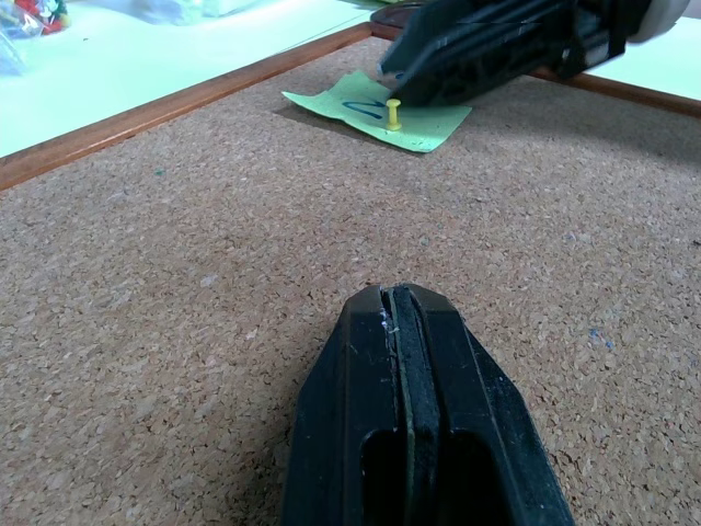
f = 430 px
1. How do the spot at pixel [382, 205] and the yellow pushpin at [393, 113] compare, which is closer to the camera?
The spot at pixel [382, 205]
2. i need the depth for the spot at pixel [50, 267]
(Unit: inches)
4.9 inches
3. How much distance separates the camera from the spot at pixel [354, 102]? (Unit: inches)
8.4 inches
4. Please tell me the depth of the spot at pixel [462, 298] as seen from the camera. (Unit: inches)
4.8 inches
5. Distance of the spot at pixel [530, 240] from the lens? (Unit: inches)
5.6 inches
